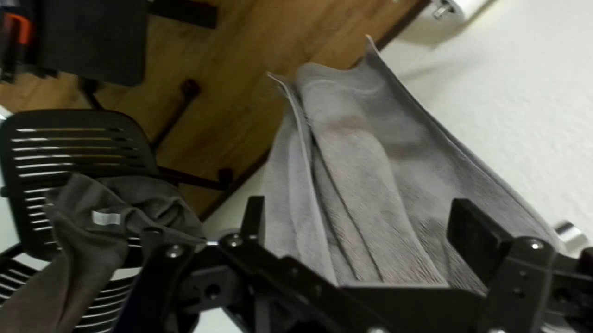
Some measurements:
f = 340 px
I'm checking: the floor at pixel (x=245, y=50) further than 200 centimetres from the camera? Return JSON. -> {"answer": false}
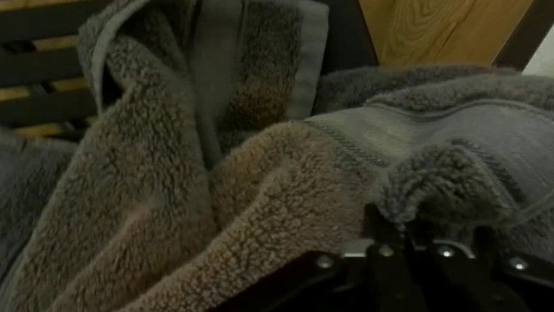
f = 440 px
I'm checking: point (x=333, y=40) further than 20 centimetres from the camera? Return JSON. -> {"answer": true}
